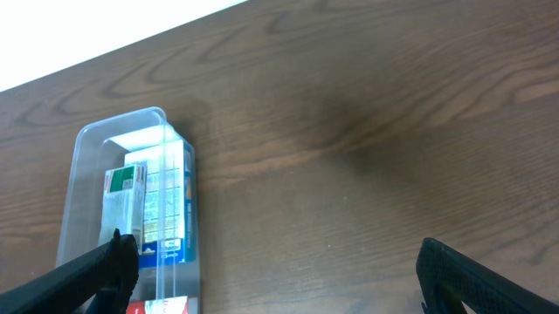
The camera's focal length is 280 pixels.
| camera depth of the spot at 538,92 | 35 centimetres |
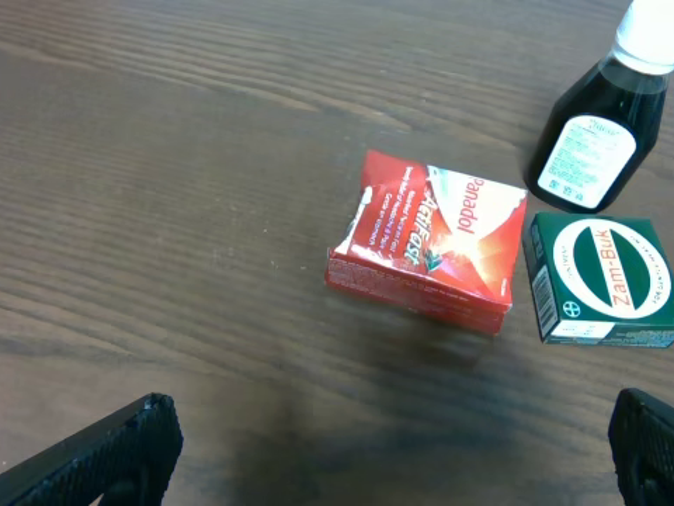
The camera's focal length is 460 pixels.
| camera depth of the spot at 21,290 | 23 centimetres |
